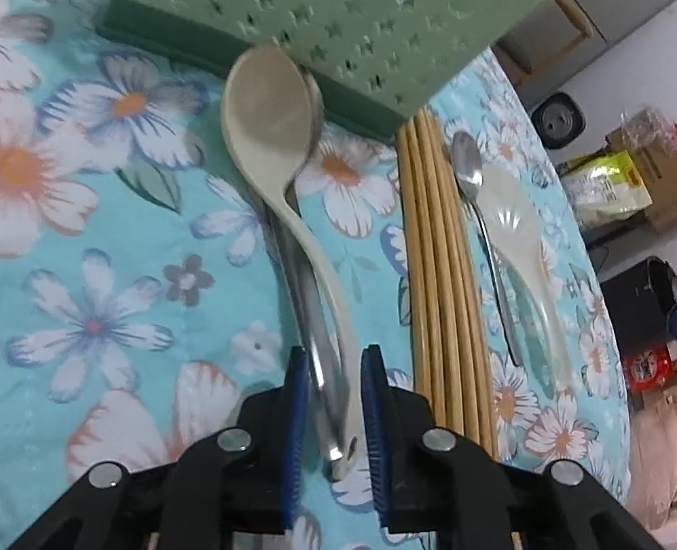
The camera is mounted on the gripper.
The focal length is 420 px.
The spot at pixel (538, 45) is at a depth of 1744 mm.
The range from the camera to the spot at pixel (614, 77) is 1794 mm.
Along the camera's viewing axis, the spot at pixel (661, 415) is 1652 mm out.
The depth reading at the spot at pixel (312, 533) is 119 mm.
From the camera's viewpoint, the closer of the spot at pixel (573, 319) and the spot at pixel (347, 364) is the spot at pixel (347, 364).
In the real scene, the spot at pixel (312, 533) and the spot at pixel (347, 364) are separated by 62 mm, point to point.
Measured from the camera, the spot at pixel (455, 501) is 62 mm away.
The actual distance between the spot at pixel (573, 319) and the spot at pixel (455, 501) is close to 296 mm.
